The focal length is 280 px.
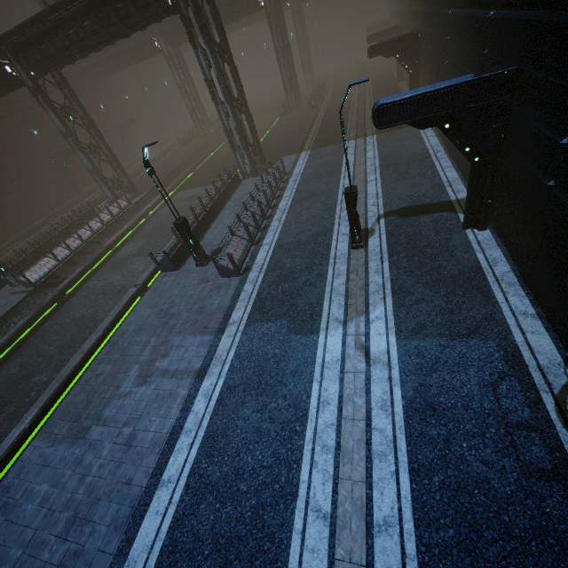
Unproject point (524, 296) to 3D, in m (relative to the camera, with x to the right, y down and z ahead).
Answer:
(6.73, 0.36, 7.94)

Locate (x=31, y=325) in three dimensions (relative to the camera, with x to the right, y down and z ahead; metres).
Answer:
(-14.48, 2.37, 16.28)

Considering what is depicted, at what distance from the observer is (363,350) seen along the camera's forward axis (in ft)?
26.6

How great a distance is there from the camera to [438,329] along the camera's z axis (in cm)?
794

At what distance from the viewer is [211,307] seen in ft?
37.8

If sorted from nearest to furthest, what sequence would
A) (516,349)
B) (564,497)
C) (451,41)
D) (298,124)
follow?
(564,497), (516,349), (451,41), (298,124)

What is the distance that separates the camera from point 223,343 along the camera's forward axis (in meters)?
9.86

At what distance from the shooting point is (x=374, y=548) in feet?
16.8

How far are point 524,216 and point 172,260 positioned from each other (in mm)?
13951

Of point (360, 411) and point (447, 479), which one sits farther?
point (360, 411)

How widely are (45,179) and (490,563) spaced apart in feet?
146

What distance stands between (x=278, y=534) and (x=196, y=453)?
2.78 m

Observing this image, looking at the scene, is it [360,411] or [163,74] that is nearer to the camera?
[360,411]

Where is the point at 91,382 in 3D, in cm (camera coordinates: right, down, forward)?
(-697, 356, 1030)

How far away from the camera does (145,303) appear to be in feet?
43.0

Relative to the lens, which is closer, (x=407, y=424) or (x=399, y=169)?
(x=407, y=424)

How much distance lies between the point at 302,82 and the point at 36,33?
4744 centimetres

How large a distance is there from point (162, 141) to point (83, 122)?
90.8ft

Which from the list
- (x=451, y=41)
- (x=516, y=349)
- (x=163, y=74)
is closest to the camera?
(x=516, y=349)

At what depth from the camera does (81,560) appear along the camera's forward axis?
20.5 feet

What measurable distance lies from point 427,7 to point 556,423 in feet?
85.0

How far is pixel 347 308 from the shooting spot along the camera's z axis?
948cm

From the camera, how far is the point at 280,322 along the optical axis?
9.84m
